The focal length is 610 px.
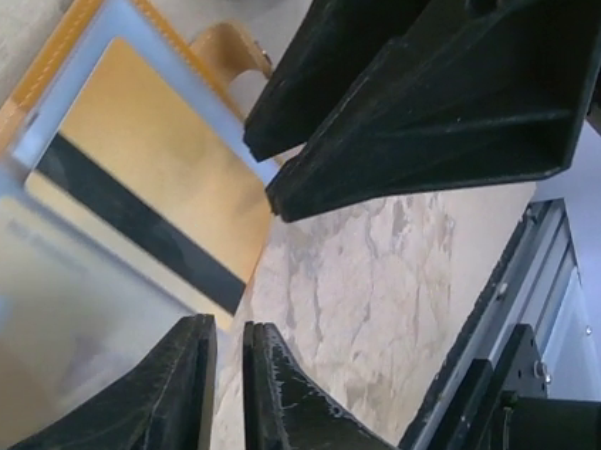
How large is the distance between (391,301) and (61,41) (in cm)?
21.3

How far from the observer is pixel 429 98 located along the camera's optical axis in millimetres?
154

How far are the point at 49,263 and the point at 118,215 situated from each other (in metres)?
0.03

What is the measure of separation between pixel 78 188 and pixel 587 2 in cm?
12.8

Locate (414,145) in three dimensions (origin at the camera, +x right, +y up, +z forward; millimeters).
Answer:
(30, 21, 167)

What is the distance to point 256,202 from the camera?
22.1 cm

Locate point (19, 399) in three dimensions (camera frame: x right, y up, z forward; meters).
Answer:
(-0.066, -0.041, 0.139)

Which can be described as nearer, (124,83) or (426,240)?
(124,83)

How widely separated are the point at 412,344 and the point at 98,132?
0.23 m

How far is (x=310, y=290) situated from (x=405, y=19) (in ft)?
0.42

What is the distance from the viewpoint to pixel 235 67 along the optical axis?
22.4 centimetres

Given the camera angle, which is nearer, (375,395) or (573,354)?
(375,395)

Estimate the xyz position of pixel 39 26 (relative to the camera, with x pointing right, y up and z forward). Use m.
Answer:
(-0.073, 0.055, 0.166)

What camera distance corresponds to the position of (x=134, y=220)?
0.17m

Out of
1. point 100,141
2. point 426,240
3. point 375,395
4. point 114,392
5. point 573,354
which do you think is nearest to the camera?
point 114,392

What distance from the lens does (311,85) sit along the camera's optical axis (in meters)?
0.18

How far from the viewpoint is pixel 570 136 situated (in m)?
0.16

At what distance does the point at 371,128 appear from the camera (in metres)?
0.16

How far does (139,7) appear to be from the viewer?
0.618 ft

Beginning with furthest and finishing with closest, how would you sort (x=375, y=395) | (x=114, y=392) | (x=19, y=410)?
(x=375, y=395), (x=19, y=410), (x=114, y=392)

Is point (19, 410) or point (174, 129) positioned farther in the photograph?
point (174, 129)

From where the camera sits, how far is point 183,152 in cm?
19.2

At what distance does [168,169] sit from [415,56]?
8.4 centimetres
